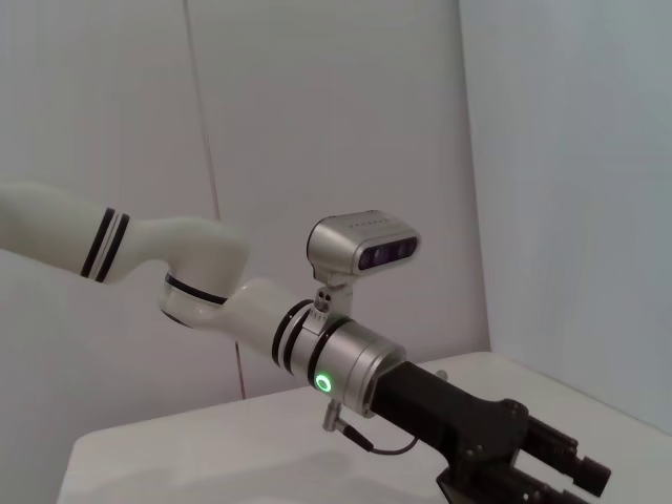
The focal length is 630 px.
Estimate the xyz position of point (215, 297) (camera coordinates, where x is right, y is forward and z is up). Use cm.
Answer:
(-9.9, 49.6, -3.4)

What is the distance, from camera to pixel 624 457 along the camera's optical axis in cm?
56.5

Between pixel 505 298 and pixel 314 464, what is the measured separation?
374 mm

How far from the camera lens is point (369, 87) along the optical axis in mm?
838

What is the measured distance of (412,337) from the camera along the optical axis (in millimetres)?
908

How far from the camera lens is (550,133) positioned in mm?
709

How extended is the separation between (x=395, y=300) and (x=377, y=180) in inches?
6.79

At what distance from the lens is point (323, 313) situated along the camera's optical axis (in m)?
0.46

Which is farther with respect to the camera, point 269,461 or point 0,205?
point 269,461

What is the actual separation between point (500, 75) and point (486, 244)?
221 mm

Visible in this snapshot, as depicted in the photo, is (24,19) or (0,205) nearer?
(0,205)

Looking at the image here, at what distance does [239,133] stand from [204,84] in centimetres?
7.2

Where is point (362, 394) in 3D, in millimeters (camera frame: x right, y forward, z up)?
(13, 428, -95)

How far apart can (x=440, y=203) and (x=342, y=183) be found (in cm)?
14.2

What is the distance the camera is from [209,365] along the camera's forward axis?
85.3cm

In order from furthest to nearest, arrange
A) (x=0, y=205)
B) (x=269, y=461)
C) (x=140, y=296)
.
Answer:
(x=140, y=296) > (x=269, y=461) > (x=0, y=205)

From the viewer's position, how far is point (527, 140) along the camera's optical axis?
750 millimetres

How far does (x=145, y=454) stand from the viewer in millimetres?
641

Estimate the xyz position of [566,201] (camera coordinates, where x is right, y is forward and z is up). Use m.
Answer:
(0.244, 0.700, 0.058)

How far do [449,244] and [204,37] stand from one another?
42.0 centimetres

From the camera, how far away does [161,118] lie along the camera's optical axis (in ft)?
2.56

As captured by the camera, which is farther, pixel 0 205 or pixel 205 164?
pixel 205 164

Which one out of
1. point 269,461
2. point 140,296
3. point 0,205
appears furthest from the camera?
point 140,296
